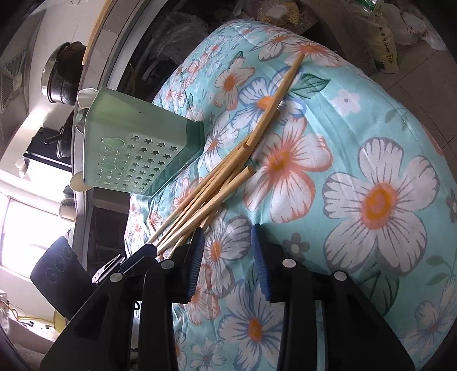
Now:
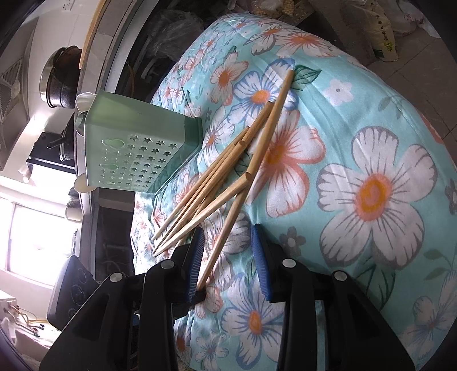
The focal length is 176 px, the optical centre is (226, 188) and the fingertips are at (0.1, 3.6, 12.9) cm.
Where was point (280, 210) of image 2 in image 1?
[284, 217]
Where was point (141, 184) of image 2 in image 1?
[138, 186]
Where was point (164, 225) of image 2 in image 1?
[161, 228]
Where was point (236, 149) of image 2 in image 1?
[239, 153]
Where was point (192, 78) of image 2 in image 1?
[196, 81]
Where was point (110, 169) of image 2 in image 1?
[107, 168]
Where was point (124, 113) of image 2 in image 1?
[126, 111]
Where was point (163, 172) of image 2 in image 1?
[161, 175]
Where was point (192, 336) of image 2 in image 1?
[186, 343]
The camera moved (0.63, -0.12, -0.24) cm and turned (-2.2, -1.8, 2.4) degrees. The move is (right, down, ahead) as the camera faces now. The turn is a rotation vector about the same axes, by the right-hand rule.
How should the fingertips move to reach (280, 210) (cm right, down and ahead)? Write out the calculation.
In image 1: (284, 217)
Lens distortion: too large to triangulate
Estimated depth ≈ 10.3 cm
Right of the camera ≈ 3.3 cm
Down from the camera ≈ 1.4 cm
From the fingertips = (right, down, depth) - fingertips = (3.3, 1.4, 10.3) - (0.1, 3.6, 12.9) = (3.2, -2.2, -2.6) cm
Between the fingers? no
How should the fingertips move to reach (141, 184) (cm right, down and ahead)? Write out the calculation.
In image 1: (138, 186)
Lens distortion: small
Without the rotation = (138, 186) rotated by (2.2, 1.8, -2.4) degrees = (145, 183)
Disparity in x = 145 - 141 = 4 px, too small to triangulate
Estimated depth ≈ 29.2 cm
Right of the camera ≈ -15.3 cm
Down from the camera ≈ -0.8 cm
From the fingertips = (right, down, depth) - fingertips = (-15.3, -0.8, 29.2) - (0.1, 3.6, 12.9) = (-15.4, -4.4, 16.3) cm
Between the fingers? no
